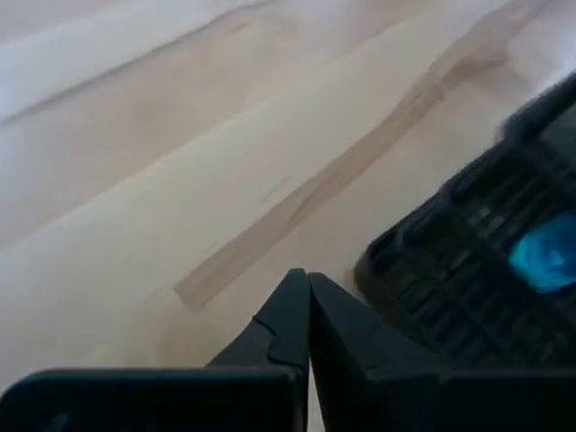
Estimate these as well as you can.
**Please give distance of the spot at (204,83) from the spot at (369,157). Answer in centimetres. A rough figure will do. Spell it out.**
eight centimetres

**Tell me the distance from the viewpoint to the spot at (169,303). Answer in centimetres. A rough figure will do. Spell it out.**
eleven centimetres

**Tell me how far into the scene the spot at (35,139) sits, measured from the camera. Answer in centimetres. A rough figure will do. Spell it out.**
thirteen centimetres

